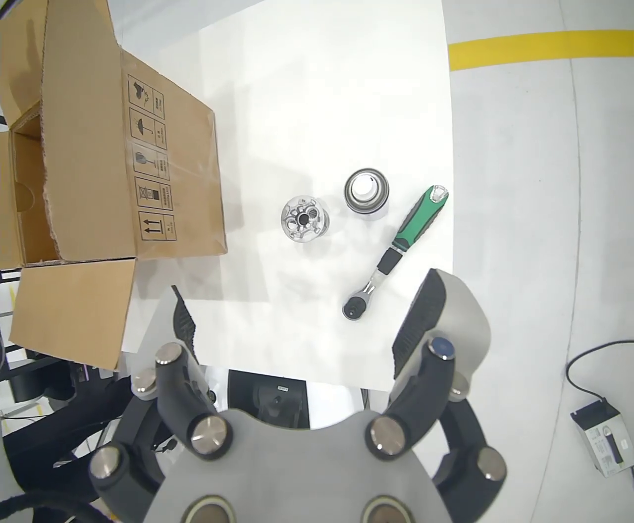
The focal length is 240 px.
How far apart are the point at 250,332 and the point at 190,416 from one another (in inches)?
14.36

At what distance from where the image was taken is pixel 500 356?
795 mm

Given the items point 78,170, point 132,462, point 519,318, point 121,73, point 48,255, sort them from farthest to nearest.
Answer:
1. point 519,318
2. point 48,255
3. point 121,73
4. point 78,170
5. point 132,462

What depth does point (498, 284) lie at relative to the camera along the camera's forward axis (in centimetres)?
78.2

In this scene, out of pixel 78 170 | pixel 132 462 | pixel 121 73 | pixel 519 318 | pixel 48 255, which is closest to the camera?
pixel 132 462

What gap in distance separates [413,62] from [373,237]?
0.232 meters

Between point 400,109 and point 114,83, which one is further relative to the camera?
point 400,109

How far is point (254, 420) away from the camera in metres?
0.059

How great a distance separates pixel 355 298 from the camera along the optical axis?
32.5 centimetres

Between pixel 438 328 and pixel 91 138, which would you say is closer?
pixel 438 328

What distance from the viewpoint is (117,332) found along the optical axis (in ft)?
0.843

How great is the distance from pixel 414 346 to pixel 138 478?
0.303ft

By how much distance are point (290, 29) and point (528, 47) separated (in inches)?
35.70

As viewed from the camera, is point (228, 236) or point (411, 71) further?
point (228, 236)

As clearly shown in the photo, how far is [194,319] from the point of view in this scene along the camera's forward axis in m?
0.453

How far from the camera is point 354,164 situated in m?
0.325

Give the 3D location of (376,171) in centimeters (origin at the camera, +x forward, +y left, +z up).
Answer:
(22.9, -6.6, 8.7)

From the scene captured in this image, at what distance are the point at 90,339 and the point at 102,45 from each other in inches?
12.08

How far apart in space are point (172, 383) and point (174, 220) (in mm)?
290

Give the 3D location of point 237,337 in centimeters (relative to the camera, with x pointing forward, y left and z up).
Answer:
(42.4, 12.4, -13.4)

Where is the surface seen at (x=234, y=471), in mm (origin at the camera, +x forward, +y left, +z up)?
(51, 16, -46)

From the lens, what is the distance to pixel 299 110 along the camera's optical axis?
0.341 meters

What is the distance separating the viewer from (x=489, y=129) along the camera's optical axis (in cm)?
74.6
